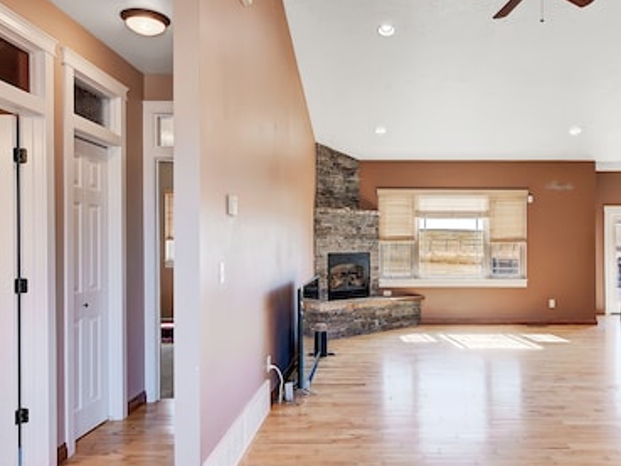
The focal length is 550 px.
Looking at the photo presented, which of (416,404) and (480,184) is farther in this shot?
(480,184)

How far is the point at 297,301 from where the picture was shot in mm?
5167

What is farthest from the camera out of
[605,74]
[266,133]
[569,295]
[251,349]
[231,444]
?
[569,295]

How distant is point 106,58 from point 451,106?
4650 mm

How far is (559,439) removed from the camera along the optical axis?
333 centimetres

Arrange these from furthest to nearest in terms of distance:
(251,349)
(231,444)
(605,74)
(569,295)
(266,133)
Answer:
(569,295), (605,74), (266,133), (251,349), (231,444)

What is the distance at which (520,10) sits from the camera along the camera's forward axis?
5280 mm

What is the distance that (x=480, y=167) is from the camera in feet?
29.2

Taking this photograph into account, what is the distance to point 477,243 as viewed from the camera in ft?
29.3

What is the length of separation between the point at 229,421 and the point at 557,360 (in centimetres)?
412

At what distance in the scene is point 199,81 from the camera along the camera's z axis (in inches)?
100

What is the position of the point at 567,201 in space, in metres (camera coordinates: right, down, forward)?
(4.26, -0.52, 8.75)

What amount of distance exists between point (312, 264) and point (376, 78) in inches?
105

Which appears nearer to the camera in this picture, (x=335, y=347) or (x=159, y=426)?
(x=159, y=426)

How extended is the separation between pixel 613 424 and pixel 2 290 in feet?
12.9

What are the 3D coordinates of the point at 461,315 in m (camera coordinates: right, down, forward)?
(2.51, 1.37, 8.77)

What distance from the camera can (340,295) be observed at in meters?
7.99

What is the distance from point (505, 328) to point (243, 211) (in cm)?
606

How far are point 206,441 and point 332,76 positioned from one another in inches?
194

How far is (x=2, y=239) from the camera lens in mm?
3078

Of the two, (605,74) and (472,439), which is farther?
(605,74)

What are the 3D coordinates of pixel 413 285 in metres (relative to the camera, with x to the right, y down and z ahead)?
(1.72, 0.87, 8.89)

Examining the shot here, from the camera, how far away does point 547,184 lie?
8790 mm
